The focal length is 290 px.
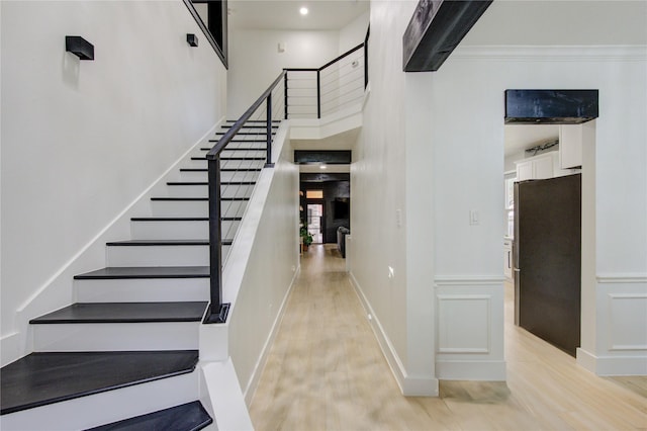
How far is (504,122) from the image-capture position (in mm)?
2500

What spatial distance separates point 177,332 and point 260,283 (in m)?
0.93

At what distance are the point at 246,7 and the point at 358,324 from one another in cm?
673

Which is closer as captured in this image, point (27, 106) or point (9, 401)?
point (9, 401)

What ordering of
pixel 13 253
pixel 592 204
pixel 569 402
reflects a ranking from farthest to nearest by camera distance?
pixel 592 204, pixel 569 402, pixel 13 253

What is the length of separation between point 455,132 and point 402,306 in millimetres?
1484

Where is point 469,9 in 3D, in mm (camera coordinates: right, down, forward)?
(701, -987, 1400)

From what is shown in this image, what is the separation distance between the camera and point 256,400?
80.4 inches

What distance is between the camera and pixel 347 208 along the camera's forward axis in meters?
13.9

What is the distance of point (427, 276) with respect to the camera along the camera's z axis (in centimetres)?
212

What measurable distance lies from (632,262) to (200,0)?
6.39 m

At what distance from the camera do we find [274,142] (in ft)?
12.6

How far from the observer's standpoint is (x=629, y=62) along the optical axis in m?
2.46

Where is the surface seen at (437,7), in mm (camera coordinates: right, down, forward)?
(568, -1037, 1456)

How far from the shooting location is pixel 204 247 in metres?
2.11

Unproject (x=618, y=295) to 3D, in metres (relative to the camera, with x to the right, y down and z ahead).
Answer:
(2.46, 0.67, 2.43)

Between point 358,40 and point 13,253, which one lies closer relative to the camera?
point 13,253

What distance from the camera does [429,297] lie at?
2.12 metres

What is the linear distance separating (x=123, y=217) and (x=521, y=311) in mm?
4193

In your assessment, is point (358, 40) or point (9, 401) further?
point (358, 40)

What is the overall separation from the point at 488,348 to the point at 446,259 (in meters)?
0.79

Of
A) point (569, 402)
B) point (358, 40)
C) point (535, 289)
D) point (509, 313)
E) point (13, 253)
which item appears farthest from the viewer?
point (358, 40)

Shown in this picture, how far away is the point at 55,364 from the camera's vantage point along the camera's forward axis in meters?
1.38
